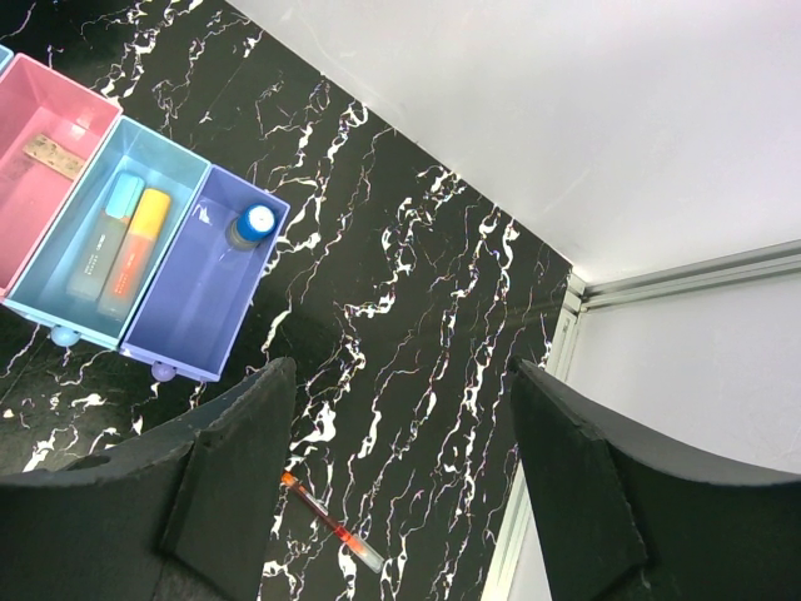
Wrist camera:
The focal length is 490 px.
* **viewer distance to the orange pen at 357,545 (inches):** 19.4
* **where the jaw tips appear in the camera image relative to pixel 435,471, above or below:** above
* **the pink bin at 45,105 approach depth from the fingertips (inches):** 12.4
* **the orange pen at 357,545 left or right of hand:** left
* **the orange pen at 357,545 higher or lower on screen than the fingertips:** lower
